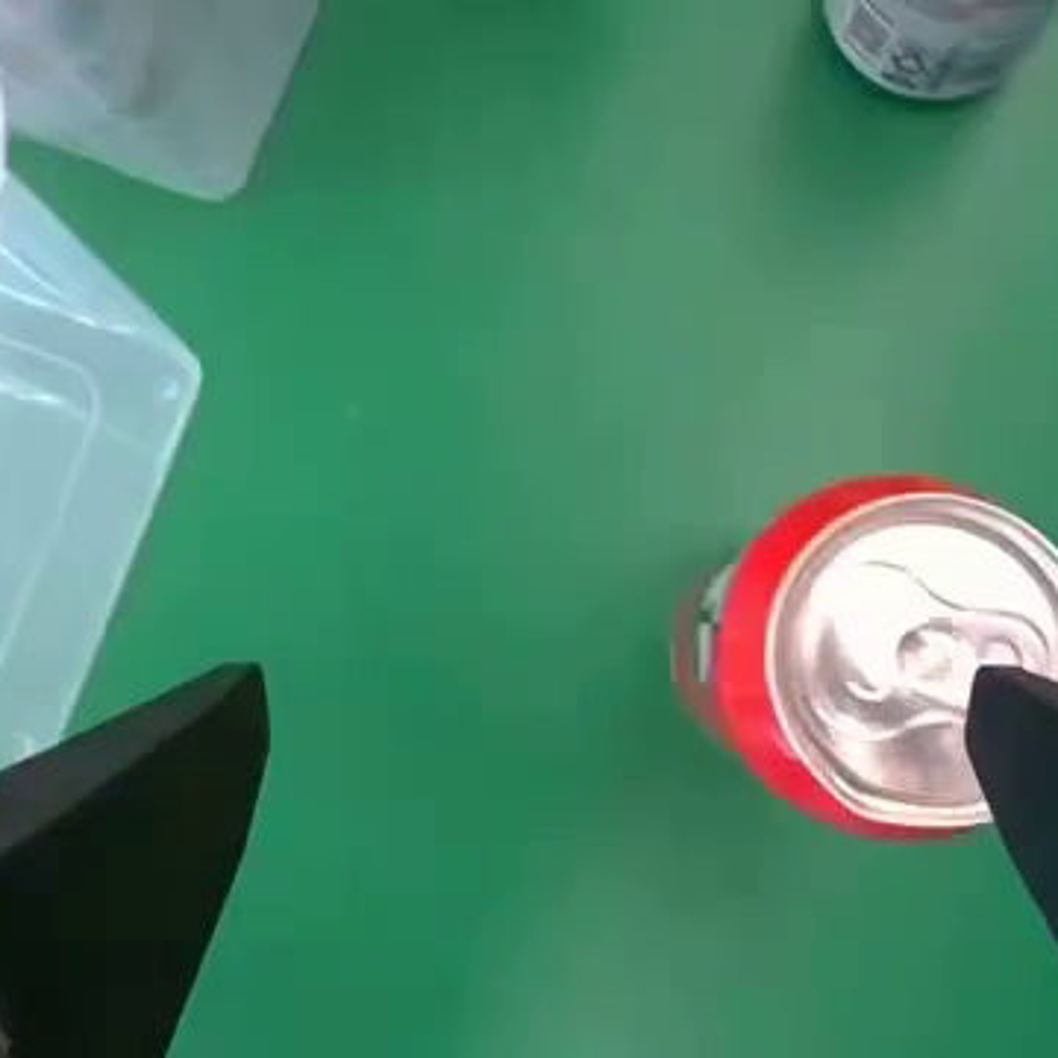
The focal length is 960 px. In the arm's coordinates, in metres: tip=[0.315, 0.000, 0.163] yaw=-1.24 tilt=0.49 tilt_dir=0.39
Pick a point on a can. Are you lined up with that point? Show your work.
Can: at (897, 586)
Where the gripper would land: (593, 687)
Offset right in the picture ≈ 0.049 m
Offset up in the picture ≈ 0.018 m
Picture right, in the arm's axes = (cos(yaw), sin(yaw)) = (cos(-1.24), sin(-1.24)) = (0.325, -0.946)
Picture up, in the arm's axes = (-sin(yaw), cos(yaw)) = (0.946, 0.325)
Move = offset right × picture right + offset up × picture up = 0.049 × (0.325, -0.946) + 0.018 × (0.946, 0.325) = (0.033, -0.041) m
Goal = tip + move = (0.315, 0.000) + (0.033, -0.041) = (0.348, -0.041) m
Distance to move = √(0.033² + (-0.041)²) = 0.053 m
Lined up (within 0.02 m)? 0.053 ≥ 0.02, so no
